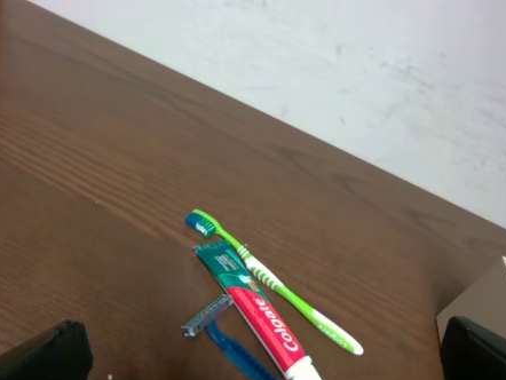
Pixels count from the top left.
Q: Is the toothbrush seen at 199,219 less than 200 mm away from the gripper tips or not?
A: no
